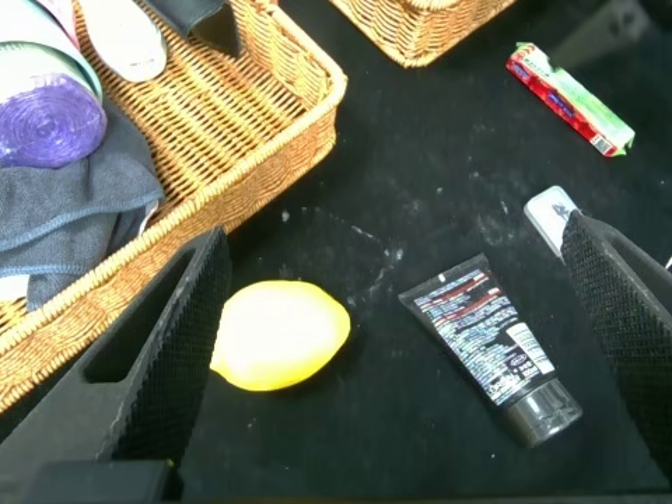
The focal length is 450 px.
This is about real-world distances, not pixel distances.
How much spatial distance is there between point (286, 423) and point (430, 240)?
169 millimetres

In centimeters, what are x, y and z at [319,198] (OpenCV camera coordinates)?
(-1.2, -4.2, 35.3)

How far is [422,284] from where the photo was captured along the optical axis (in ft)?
1.10

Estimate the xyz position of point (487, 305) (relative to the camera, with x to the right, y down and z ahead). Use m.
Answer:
(0.107, 0.038, 0.314)

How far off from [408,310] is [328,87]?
0.554 ft

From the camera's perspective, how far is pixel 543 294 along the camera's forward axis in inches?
13.43

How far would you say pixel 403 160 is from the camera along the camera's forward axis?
372 millimetres

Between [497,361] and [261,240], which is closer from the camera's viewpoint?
[497,361]

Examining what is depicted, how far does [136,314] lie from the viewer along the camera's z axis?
3.57 inches

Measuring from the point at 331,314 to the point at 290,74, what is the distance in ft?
0.64

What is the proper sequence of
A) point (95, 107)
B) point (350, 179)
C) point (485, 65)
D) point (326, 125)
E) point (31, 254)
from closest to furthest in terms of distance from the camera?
1. point (31, 254)
2. point (95, 107)
3. point (326, 125)
4. point (350, 179)
5. point (485, 65)

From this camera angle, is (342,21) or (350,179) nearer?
(350,179)

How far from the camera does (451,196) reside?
0.36 meters

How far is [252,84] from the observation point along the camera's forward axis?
37.5cm

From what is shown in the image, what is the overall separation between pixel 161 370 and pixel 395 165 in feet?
1.02

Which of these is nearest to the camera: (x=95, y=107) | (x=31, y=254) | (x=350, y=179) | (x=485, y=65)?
(x=31, y=254)

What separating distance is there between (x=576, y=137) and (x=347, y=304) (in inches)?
10.32

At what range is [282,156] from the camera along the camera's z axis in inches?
12.16

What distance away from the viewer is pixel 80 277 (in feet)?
0.87

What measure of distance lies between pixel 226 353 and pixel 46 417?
18.9 cm

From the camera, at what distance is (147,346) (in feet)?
0.28

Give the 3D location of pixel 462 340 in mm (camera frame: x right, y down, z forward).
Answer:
(85, 59, 299)

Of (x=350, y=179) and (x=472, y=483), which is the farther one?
(x=350, y=179)
